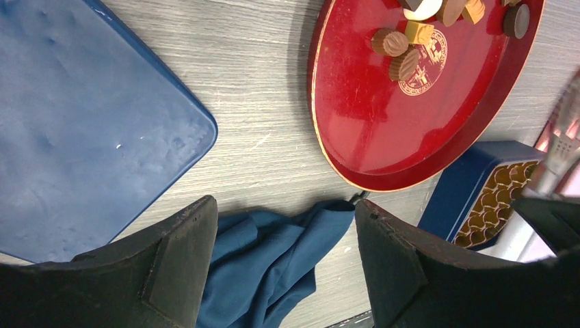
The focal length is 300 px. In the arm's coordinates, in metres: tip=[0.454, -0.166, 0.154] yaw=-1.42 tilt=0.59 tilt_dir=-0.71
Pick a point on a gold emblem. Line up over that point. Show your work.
Gold emblem: pixel (423, 78)
Spot straight below the gripper: (218, 123)
Offset right in the picture ≈ 0.234 m
Offset up in the picture ≈ 0.015 m
Picture right, in the arm's axes = (cos(yaw), sin(yaw)) = (cos(-1.42), sin(-1.42)) = (0.150, -0.989)
Picture up, in the arm's axes = (-sin(yaw), cos(yaw)) = (0.989, 0.150)
Move = offset right × picture right + offset up × picture up = 0.234 × (0.150, -0.989) + 0.015 × (0.989, 0.150) = (0.050, -0.229) m
Goal = tip + move = (0.454, -0.166) + (0.050, -0.229) = (0.504, -0.395) m
Length of the move = √(0.050² + (-0.229)²) = 0.234 m
Lined up before moving (within 0.02 m)? 0.234 ≥ 0.02, so no
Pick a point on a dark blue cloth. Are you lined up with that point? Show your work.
Dark blue cloth: pixel (271, 249)
Spot straight below the gripper: (218, 123)
Offset right in the picture ≈ 0.035 m
Offset up in the picture ≈ -0.139 m
Picture right, in the arm's axes = (cos(yaw), sin(yaw)) = (cos(-1.42), sin(-1.42)) = (0.150, -0.989)
Picture up, in the arm's axes = (-sin(yaw), cos(yaw)) = (0.989, 0.150)
Move = offset right × picture right + offset up × picture up = 0.035 × (0.150, -0.989) + (-0.139) × (0.989, 0.150) = (-0.132, -0.055) m
Goal = tip + move = (0.454, -0.166) + (-0.132, -0.055) = (0.322, -0.221) m
Length of the move = √((-0.132)² + (-0.055)²) = 0.143 m
Lined up (within 0.02 m)? 0.143 ≥ 0.02, so no
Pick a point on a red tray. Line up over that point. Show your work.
Red tray: pixel (397, 128)
Spot straight below the gripper: (218, 123)
Offset right in the picture ≈ 0.214 m
Offset up in the picture ≈ -0.043 m
Picture right, in the arm's axes = (cos(yaw), sin(yaw)) = (cos(-1.42), sin(-1.42)) = (0.150, -0.989)
Picture up, in the arm's axes = (-sin(yaw), cos(yaw)) = (0.989, 0.150)
Move = offset right × picture right + offset up × picture up = 0.214 × (0.150, -0.989) + (-0.043) × (0.989, 0.150) = (-0.010, -0.218) m
Goal = tip + move = (0.454, -0.166) + (-0.010, -0.218) = (0.444, -0.384) m
Length of the move = √((-0.010)² + (-0.218)²) = 0.218 m
Lined up before moving (within 0.02 m)? 0.218 ≥ 0.02, so no
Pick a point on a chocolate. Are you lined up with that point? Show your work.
Chocolate: pixel (516, 20)
Spot straight below the gripper: (218, 123)
Offset right in the picture ≈ 0.340 m
Offset up in the picture ≈ 0.074 m
Picture right, in the arm's axes = (cos(yaw), sin(yaw)) = (cos(-1.42), sin(-1.42)) = (0.150, -0.989)
Picture up, in the arm's axes = (-sin(yaw), cos(yaw)) = (0.989, 0.150)
Move = offset right × picture right + offset up × picture up = 0.340 × (0.150, -0.989) + 0.074 × (0.989, 0.150) = (0.124, -0.325) m
Goal = tip + move = (0.454, -0.166) + (0.124, -0.325) = (0.578, -0.491) m
Length of the move = √(0.124² + (-0.325)²) = 0.348 m
Lined up (within 0.02 m)? 0.348 ≥ 0.02, so no
